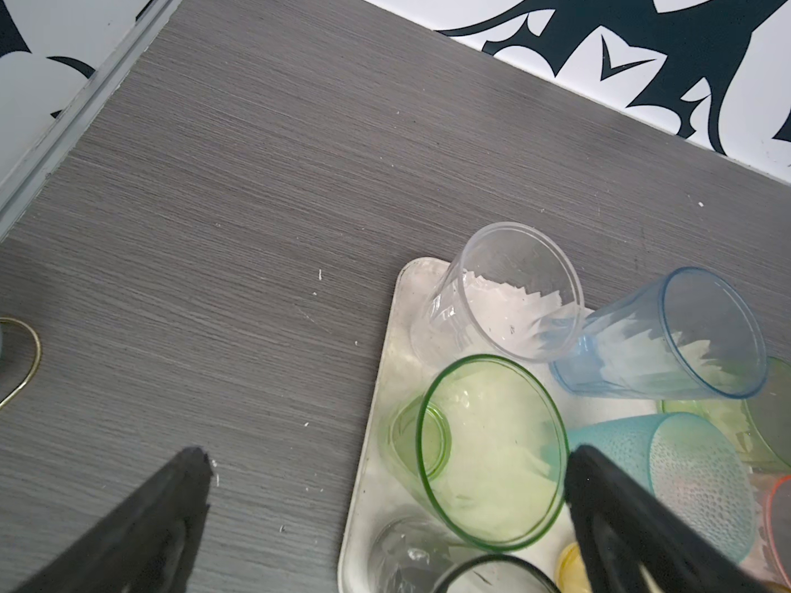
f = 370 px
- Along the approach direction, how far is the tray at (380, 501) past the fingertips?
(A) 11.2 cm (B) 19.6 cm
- A
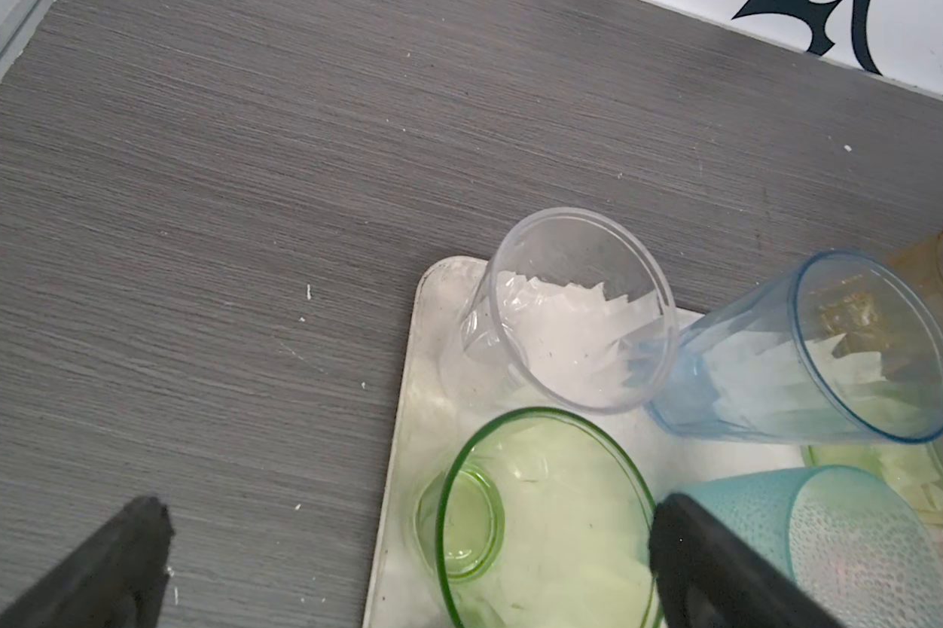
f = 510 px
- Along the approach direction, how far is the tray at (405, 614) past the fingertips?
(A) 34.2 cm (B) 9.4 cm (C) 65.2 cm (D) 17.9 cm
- B
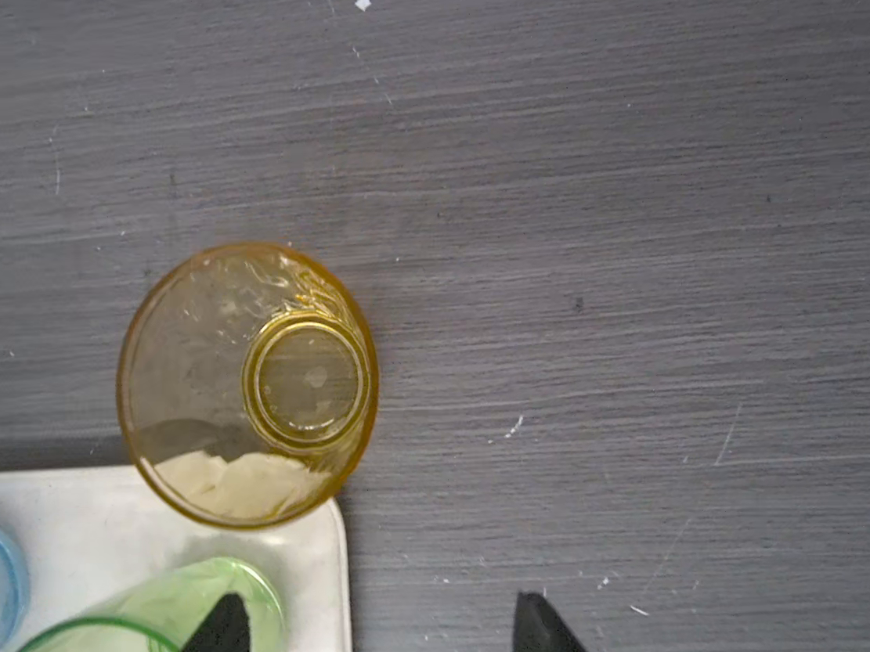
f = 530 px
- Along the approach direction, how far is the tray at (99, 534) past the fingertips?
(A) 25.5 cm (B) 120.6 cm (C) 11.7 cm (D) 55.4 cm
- C
